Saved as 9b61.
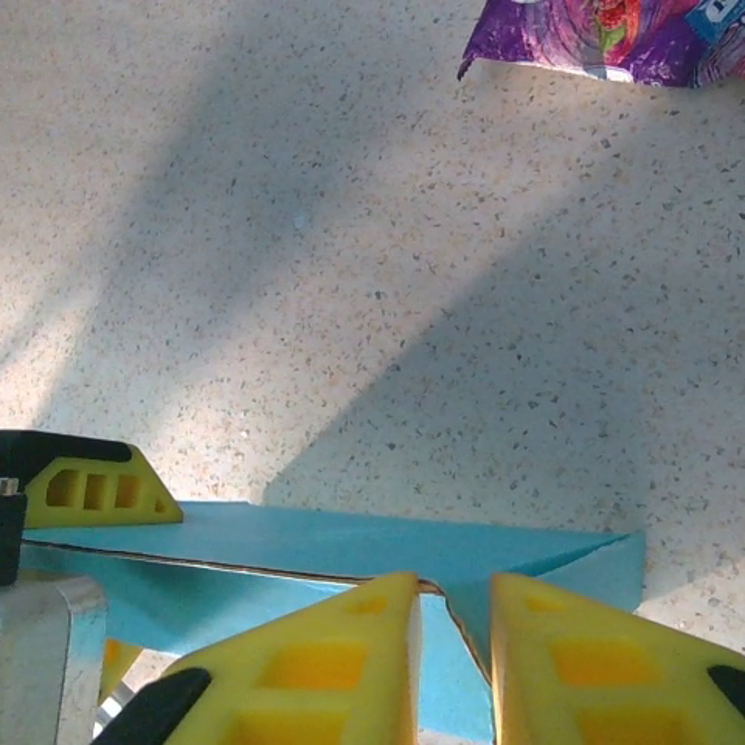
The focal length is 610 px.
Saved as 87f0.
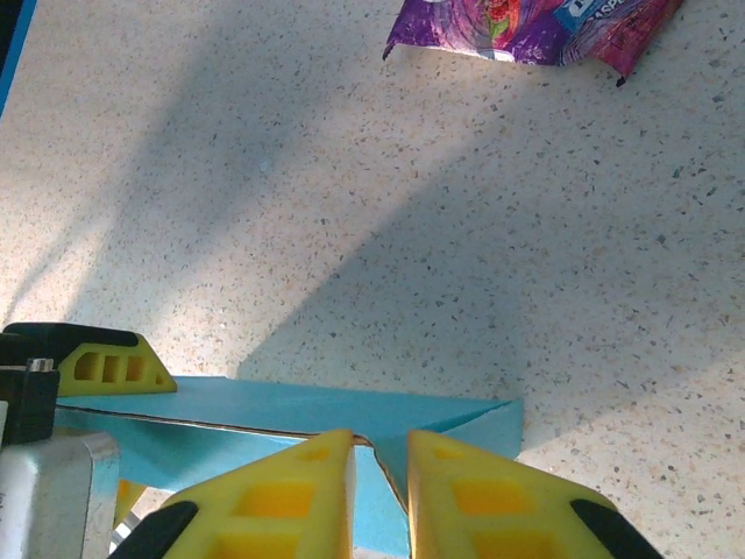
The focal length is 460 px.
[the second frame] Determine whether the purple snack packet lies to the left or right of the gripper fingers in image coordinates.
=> right
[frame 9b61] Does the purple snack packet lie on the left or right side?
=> right
